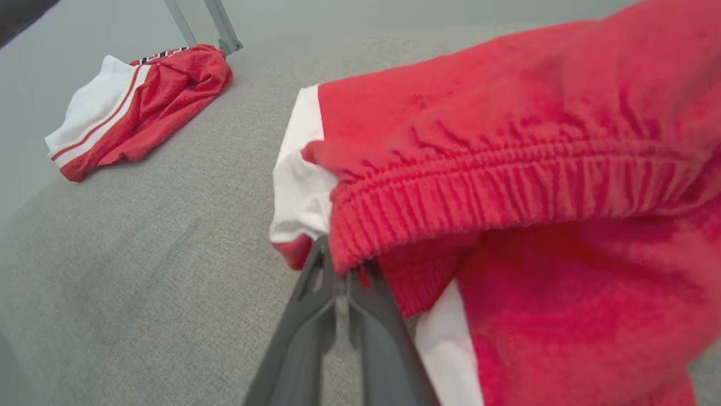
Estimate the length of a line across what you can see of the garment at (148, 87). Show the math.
True size: about 19.5 cm
Edges: (57, 165), (198, 45)
Apparent size = sqrt((198 - 57)^2 + (165 - 45)^2) = 185 px
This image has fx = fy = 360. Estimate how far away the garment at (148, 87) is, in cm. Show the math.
Distance = focal length * true size / apparent size = 360 * 19.5 / 185 = 37.9 cm
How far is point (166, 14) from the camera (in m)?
0.903
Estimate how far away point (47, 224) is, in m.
0.344
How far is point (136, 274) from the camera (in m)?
0.250
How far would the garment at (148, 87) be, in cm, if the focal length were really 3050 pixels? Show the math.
Distance = focal length * true size / apparent size = 3050 * 19.5 / 185 = 321.5 cm
